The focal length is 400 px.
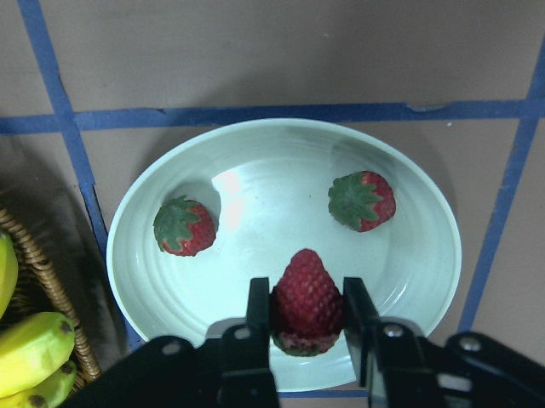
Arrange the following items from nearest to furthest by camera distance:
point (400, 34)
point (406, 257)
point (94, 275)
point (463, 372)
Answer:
point (463, 372), point (400, 34), point (406, 257), point (94, 275)

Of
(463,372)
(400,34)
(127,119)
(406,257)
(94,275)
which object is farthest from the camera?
(94,275)

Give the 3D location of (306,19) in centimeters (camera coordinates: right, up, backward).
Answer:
(1.2, 8.2, -17.8)

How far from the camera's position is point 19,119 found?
204 millimetres

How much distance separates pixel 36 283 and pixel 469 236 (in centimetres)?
26.2

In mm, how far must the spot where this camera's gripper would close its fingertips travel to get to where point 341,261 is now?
88

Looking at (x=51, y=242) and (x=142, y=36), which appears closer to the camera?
(x=142, y=36)

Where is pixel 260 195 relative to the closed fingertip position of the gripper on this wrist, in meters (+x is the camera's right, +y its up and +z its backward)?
(-0.022, 0.043, -0.059)

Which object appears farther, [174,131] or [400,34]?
[174,131]

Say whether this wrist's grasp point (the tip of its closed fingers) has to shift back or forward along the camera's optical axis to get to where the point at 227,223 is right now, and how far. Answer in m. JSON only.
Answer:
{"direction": "forward", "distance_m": 0.069}

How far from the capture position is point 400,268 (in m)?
0.241

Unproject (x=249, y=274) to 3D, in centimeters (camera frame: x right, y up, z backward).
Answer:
(-1.8, -4.5, -24.8)

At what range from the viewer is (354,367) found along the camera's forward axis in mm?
129

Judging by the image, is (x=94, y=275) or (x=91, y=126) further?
(x=94, y=275)

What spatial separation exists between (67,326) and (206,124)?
13.0cm

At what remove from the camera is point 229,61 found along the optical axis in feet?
0.616

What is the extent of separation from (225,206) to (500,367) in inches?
6.13

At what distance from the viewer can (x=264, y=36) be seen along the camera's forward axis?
0.182 meters

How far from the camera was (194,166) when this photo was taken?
197mm

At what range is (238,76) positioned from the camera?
191 millimetres

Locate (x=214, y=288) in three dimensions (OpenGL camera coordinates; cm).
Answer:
(-4.1, -5.5, -25.3)

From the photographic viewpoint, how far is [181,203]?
20.9 centimetres

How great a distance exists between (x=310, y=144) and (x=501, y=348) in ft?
0.400

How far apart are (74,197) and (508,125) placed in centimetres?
23.9

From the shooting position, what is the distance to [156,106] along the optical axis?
19.9 cm

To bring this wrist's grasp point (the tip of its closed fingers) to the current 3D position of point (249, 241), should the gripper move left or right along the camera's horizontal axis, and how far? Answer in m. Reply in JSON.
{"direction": "left", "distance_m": 0.029}

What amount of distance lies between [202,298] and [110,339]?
0.290 feet
